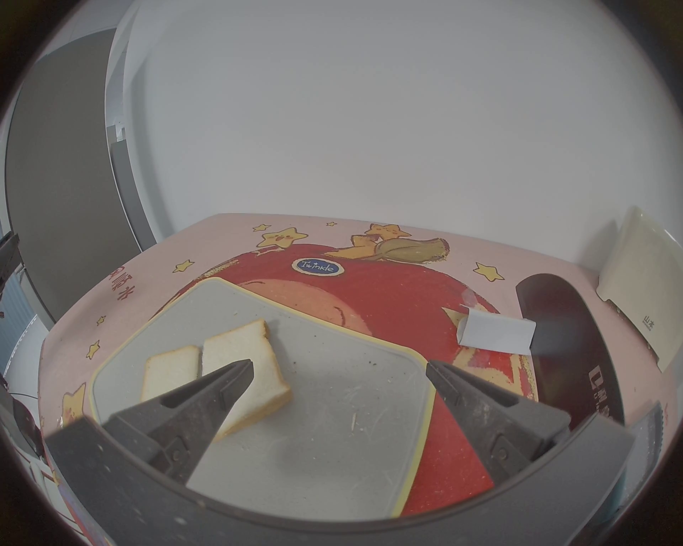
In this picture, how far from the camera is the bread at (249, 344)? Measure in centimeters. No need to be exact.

12 centimeters.

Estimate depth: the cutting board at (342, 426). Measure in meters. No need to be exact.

The depth is 0.08 meters.

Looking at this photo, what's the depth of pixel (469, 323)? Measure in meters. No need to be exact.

It's about 0.11 meters away.

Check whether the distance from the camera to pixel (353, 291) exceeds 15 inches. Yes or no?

No.

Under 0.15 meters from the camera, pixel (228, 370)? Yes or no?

Yes.

